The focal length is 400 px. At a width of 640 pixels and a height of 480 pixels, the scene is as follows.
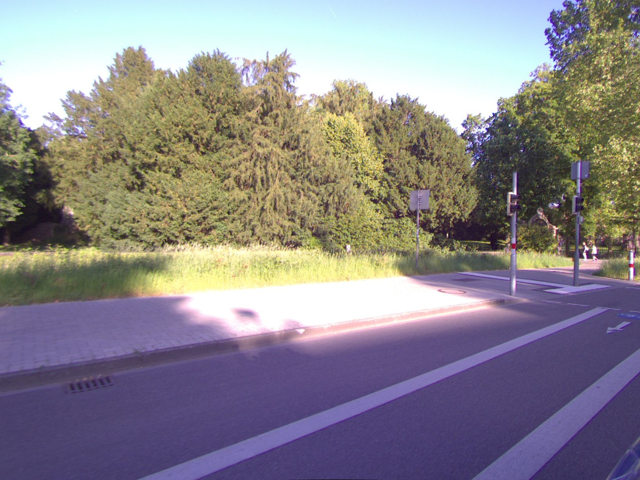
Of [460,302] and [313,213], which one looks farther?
[313,213]

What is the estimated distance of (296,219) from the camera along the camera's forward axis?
29612mm

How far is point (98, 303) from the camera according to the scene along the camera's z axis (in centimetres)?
843

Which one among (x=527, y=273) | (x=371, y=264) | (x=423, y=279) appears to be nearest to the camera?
(x=423, y=279)

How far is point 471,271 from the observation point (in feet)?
56.1

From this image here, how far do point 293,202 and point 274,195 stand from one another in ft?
6.44

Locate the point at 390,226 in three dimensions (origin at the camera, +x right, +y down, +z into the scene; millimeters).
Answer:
(6224, -1131, 34542)

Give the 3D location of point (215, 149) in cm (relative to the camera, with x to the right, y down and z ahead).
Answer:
(-835, -700, 3214)

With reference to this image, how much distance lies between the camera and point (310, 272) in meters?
12.9

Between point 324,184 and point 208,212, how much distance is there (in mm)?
9455

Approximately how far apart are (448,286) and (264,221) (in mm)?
21123

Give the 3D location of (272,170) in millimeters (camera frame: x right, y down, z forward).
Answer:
(-3618, -5143, 30478)

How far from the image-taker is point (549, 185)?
44969 mm

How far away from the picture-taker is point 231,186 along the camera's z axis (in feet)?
98.2

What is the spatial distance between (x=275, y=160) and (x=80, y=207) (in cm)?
1872

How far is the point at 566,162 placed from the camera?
54246 millimetres

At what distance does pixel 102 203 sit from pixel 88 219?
165 cm

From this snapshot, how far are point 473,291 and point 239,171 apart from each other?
23554 mm

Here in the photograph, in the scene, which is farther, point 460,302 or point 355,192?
point 355,192

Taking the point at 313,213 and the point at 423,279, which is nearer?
the point at 423,279

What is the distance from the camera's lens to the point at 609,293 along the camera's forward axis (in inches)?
459

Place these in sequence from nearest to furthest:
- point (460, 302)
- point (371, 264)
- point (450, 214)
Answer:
point (460, 302)
point (371, 264)
point (450, 214)

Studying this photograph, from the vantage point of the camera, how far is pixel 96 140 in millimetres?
33656
